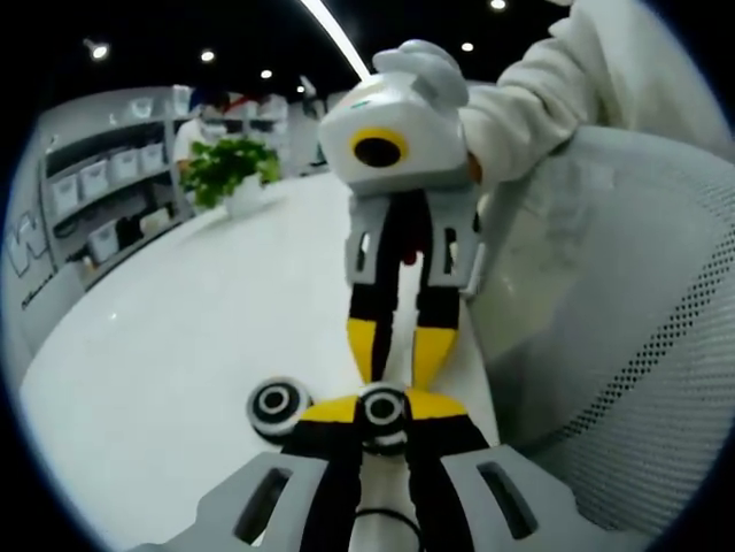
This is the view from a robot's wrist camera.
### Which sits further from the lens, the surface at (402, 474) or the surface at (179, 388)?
the surface at (179, 388)

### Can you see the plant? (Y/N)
Y

